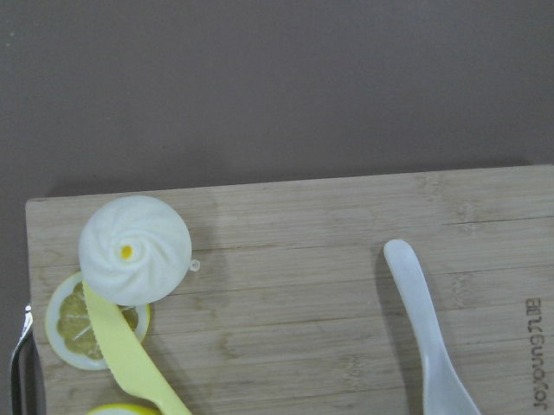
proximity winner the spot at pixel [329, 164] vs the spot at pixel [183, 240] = the spot at pixel [183, 240]
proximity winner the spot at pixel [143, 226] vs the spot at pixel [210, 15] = the spot at pixel [143, 226]
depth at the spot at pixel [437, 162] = 27 cm
